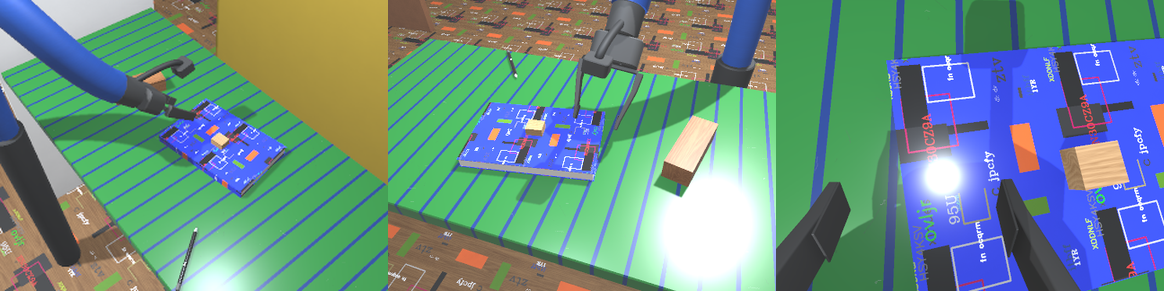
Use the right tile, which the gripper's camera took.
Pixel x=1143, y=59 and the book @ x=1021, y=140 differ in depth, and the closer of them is the book @ x=1021, y=140.
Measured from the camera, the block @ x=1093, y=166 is 15.0 cm away.
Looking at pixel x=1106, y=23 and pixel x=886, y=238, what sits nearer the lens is pixel x=886, y=238.
